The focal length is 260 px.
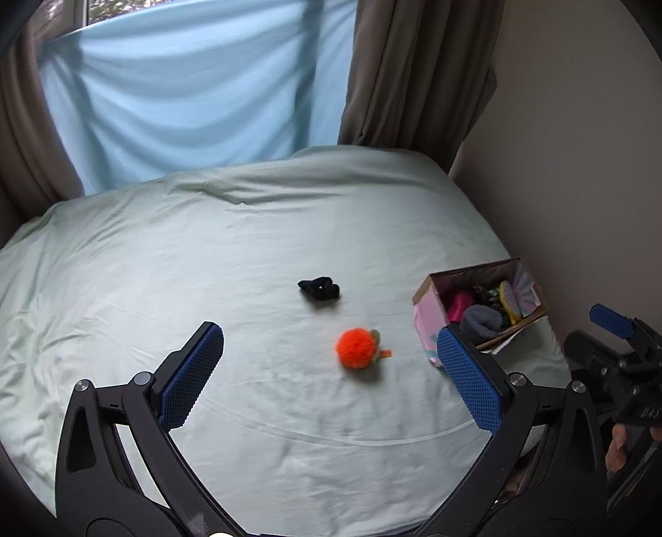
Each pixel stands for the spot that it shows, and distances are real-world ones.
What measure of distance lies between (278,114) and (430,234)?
723 millimetres

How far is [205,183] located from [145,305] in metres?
0.385

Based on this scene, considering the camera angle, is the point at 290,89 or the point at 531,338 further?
the point at 290,89

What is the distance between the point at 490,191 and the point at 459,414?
2.733 ft

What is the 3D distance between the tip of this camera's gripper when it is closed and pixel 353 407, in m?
0.353

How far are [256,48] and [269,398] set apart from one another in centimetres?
100.7

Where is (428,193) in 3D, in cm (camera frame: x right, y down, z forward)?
(32.1, -20.7, 77.7)

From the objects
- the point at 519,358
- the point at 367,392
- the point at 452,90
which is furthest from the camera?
the point at 452,90

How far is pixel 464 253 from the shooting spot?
63.9 cm

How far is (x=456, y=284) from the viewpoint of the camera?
1.697ft

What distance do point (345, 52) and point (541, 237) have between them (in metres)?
0.982

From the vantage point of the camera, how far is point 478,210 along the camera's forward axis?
929 millimetres

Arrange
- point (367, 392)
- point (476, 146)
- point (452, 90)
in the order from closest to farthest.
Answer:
point (367, 392) < point (452, 90) < point (476, 146)

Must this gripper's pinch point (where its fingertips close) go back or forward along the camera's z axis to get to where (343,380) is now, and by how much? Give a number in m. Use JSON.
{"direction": "forward", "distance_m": 0.293}

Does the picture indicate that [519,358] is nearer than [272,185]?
Yes

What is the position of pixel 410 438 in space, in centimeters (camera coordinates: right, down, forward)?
(14.4, 32.9, 35.6)

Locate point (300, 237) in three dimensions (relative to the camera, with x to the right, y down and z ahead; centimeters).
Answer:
(-7.2, -4.5, 61.1)

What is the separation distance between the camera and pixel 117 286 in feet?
1.475

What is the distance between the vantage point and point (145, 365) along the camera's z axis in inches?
14.40

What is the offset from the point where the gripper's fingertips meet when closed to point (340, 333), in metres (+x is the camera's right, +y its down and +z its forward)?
(0.019, 0.115, 0.350)

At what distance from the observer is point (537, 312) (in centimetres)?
46.1

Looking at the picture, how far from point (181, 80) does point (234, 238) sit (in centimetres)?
64.6

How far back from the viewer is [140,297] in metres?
0.448

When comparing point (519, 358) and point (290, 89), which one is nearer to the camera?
point (519, 358)

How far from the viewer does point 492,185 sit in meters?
0.833

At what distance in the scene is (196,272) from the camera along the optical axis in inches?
20.18

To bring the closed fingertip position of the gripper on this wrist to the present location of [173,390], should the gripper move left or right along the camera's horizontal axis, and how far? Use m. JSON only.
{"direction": "left", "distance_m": 0.052}
